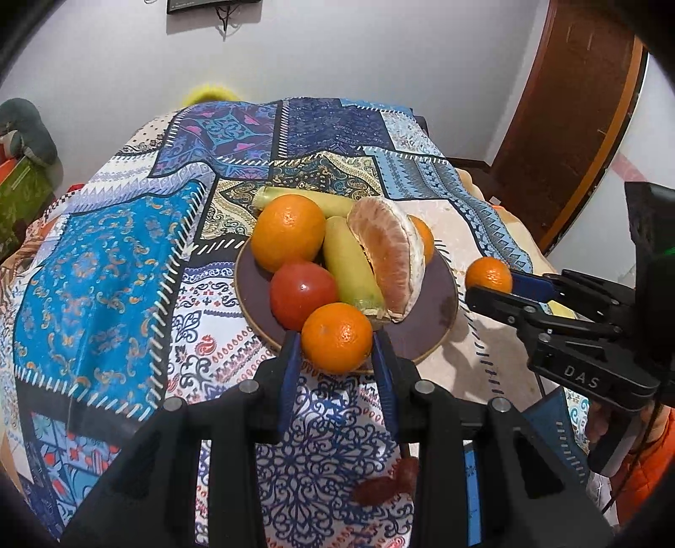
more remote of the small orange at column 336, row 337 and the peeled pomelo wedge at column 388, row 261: The peeled pomelo wedge
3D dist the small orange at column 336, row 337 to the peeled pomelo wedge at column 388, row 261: 10.0 centimeters
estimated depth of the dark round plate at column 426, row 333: 18.9 centimeters
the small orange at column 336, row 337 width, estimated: 3.3 centimeters
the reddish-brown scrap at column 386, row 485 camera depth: 11.9 centimeters
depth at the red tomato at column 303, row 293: 16.2 centimeters
